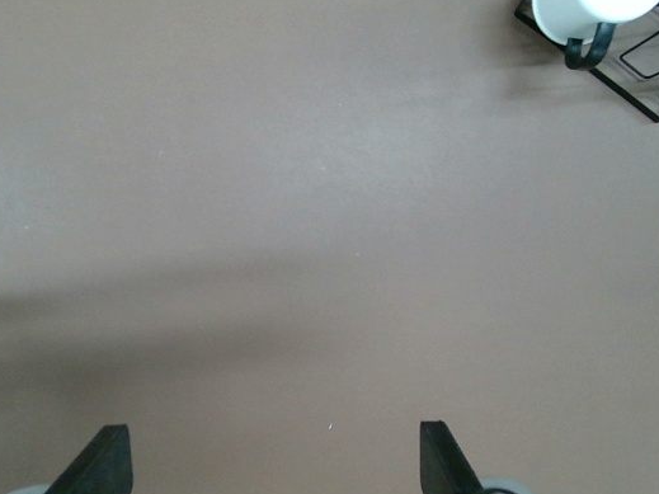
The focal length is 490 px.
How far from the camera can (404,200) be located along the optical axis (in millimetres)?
596

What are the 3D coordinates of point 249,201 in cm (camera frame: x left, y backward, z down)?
(9.6, -58.6, -5.5)

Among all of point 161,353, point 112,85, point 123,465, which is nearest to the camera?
point 123,465

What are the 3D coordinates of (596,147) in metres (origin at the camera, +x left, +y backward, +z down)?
(-0.321, -0.602, -0.119)

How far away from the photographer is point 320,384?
615mm

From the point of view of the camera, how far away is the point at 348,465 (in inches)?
24.79

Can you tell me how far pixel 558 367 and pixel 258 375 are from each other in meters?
0.379

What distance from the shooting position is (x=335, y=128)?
0.582 meters

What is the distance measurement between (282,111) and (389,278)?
0.780ft

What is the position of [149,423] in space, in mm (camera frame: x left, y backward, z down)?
(228, -609, 224)

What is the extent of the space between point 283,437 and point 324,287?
20.1cm

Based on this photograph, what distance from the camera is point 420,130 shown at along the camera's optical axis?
58.8 cm

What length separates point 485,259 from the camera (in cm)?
60.9

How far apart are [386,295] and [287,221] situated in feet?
0.496

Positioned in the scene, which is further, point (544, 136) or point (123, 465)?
point (544, 136)

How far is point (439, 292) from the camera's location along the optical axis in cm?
61.1

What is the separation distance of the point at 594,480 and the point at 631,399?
118mm

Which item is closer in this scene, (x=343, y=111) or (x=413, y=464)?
(x=343, y=111)

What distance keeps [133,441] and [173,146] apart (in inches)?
14.68

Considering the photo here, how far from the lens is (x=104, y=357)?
1.958 feet

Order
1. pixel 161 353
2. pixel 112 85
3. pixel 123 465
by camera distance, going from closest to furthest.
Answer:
pixel 123 465 < pixel 112 85 < pixel 161 353

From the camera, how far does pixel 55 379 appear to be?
59.6cm

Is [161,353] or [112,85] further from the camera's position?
[161,353]
